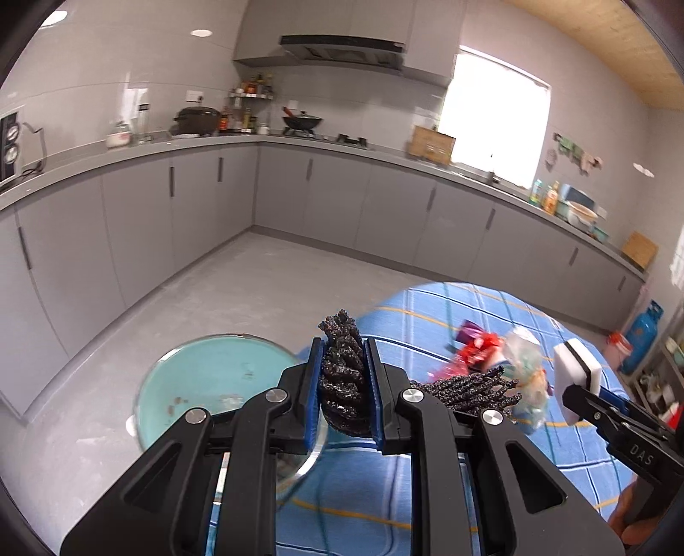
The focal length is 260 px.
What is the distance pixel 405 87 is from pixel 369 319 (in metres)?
2.146

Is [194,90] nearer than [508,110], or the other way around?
[194,90]

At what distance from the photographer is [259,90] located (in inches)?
69.54

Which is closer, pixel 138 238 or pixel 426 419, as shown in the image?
pixel 426 419

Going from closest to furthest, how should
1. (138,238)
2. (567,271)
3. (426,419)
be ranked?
(426,419)
(138,238)
(567,271)

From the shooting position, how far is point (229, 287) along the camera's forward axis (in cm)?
137.8

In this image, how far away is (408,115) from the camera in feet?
5.921

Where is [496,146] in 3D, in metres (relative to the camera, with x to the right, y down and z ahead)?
(1.298, -1.140, 1.736)

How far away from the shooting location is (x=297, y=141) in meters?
1.571

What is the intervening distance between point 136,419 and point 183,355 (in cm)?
11.3

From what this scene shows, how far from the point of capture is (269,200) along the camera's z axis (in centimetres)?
184.7

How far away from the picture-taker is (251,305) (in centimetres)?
129.5

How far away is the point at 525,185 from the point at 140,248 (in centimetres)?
276.3

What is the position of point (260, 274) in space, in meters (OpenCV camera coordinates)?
(-0.492, -0.040, 1.547)

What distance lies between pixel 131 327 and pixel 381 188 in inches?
64.57

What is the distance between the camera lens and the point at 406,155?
190.4cm

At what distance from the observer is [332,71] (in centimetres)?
173.6
